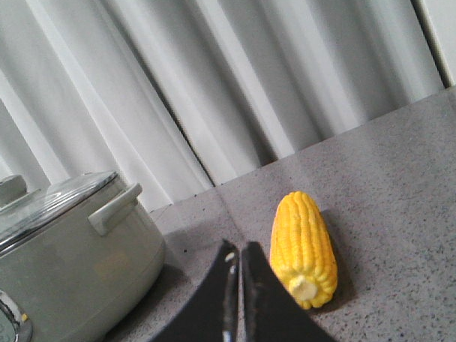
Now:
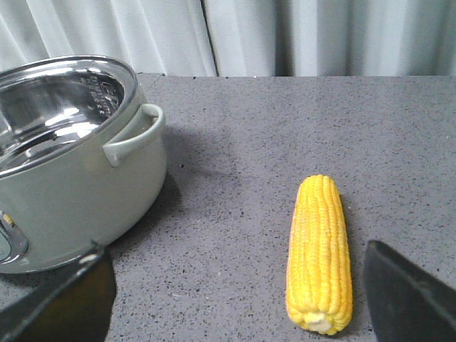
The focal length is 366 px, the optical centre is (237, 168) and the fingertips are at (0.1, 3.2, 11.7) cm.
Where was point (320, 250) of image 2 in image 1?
[290, 229]
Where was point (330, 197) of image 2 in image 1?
[299, 199]
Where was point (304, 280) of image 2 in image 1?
[277, 253]
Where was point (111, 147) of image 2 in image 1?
[94, 215]
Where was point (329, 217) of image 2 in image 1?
[298, 209]
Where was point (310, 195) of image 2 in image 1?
[283, 204]
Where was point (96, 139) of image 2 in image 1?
[80, 213]
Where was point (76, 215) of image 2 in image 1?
[73, 289]
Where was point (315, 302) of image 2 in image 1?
[289, 264]
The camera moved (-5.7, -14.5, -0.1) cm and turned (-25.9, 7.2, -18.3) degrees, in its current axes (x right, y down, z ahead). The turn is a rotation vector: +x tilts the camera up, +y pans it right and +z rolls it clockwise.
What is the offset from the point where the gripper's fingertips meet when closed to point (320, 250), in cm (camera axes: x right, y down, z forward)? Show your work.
In image 1: (290, 229)
Lens distortion: small
Without the rotation = (290, 229) rotated by (25.9, -7.2, 18.3) degrees = (249, 69)
Parallax in y = 69 - 250 = -181 px
Pixels from centre = 69 - 168 = -99 px
Depth = (focal length * move down - pixels from centre * move ahead) / parallax = (366 * (-14.5) - (-99) * (-0.1)) / (-181) = (-5307 - 9.9) / (-181) = -5316.9 / (-181) = 29.4 cm
Right of the camera = (x - centre x) * depth / focal length = (320 - 237) * 29.4 / 366 = 6.7 cm
Down from the camera = (y - centre y) * depth / focal length = (250 - 168) * 29.4 / 366 = 6.6 cm
Offset = (right, down, depth) - fingertips = (6.7, 6.6, 29.4) - (0.1, 3.2, 11.7) = (6.6, 3.4, 17.7) cm
If I closed now, would that point be between the fingertips? no
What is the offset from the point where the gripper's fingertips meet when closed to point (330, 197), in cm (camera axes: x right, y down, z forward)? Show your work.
In image 1: (299, 199)
Lens distortion: small
Without the rotation = (299, 199) rotated by (25.9, -7.2, 18.3) degrees = (269, 42)
Parallax in y = 42 - 197 = -155 px
Pixels from centre = 42 - 168 = -126 px
Depth = (focal length * move down - pixels from centre * move ahead) / parallax = (366 * (-14.5) - (-126) * (-0.1)) / (-155) = (-5307 - 12.6) / (-155) = -5319.6 / (-155) = 34.3 cm
Right of the camera = (x - centre x) * depth / focal length = (330 - 237) * 34.3 / 366 = 8.7 cm
Down from the camera = (y - centre y) * depth / focal length = (197 - 168) * 34.3 / 366 = 2.7 cm
Offset = (right, down, depth) - fingertips = (8.7, 2.7, 34.3) - (0.1, 3.2, 11.7) = (8.6, -0.5, 22.6) cm
If I closed now, would that point be between the fingertips? no
